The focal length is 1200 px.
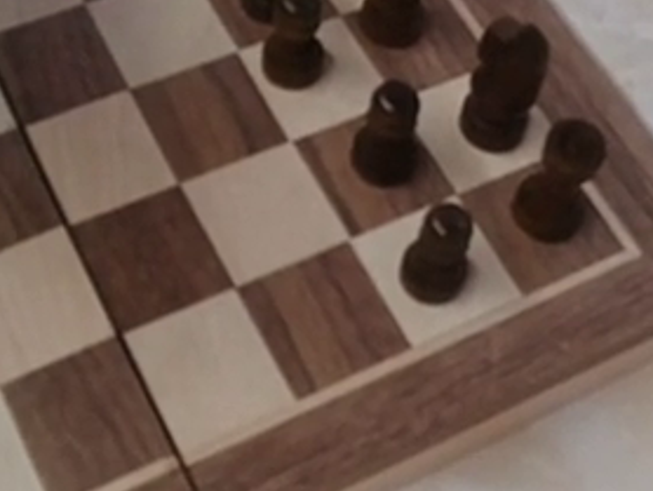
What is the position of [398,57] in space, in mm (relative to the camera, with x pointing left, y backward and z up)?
(-19, -308, 49)

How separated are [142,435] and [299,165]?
7.7 cm

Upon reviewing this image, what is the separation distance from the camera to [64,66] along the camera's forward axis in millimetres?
298

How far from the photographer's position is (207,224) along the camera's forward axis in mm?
279

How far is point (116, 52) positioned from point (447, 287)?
0.10 meters

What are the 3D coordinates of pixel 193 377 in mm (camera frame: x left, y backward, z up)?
(29, -260, -29)

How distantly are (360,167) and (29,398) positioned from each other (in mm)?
95

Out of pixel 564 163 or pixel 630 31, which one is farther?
pixel 630 31

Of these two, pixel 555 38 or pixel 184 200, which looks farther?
pixel 555 38

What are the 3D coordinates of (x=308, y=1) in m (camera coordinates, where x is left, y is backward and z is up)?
(0.004, -0.282, 0.058)

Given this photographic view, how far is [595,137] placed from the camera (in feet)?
0.86

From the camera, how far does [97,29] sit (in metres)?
0.30

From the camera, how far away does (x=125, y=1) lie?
1.015ft

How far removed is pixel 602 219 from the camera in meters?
0.29

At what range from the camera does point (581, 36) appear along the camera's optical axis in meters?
0.35

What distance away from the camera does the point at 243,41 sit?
30.6 centimetres

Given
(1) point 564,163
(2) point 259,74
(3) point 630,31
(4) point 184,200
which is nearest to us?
(1) point 564,163

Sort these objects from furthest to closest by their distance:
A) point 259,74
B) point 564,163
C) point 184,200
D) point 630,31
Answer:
point 630,31 → point 259,74 → point 184,200 → point 564,163

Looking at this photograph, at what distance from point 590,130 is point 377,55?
0.07 metres

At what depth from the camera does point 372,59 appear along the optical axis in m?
0.31

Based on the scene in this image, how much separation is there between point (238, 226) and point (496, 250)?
6.1cm

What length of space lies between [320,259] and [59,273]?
60 mm

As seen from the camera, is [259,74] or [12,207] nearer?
[12,207]
